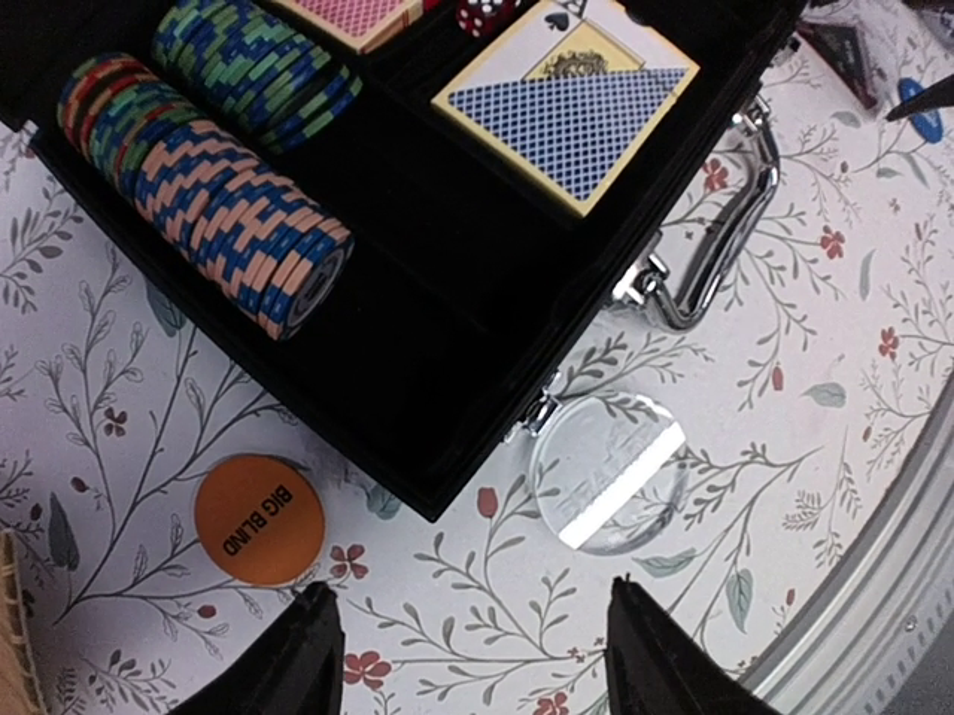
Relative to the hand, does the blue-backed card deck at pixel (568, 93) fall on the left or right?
Right
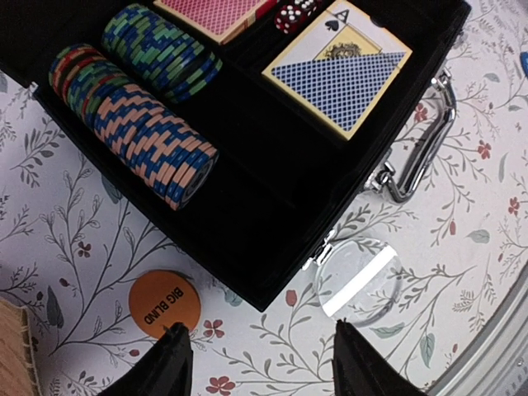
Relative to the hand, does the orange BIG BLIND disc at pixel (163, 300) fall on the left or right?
Left
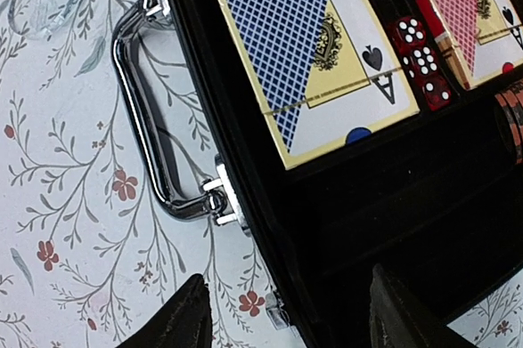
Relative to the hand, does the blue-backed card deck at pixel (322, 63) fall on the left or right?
Right
